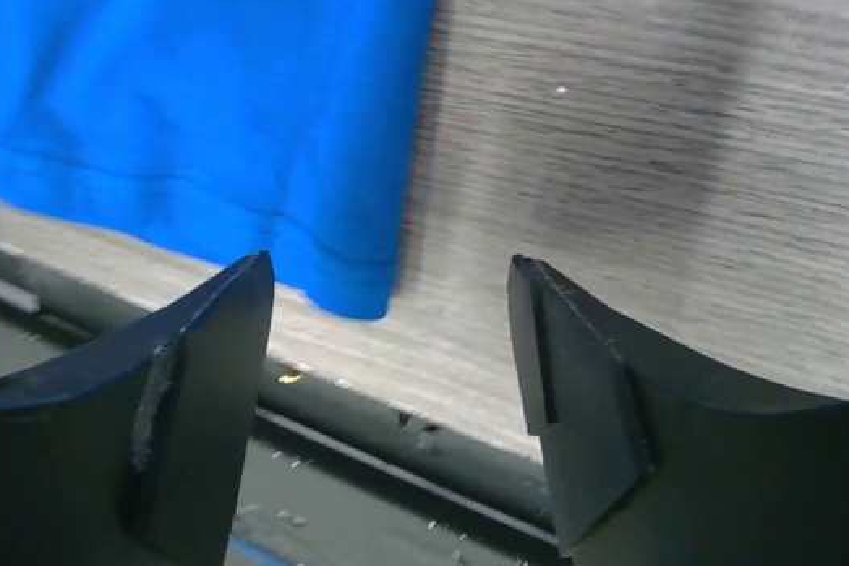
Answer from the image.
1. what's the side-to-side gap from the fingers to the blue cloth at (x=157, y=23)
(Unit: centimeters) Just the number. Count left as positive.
6.6
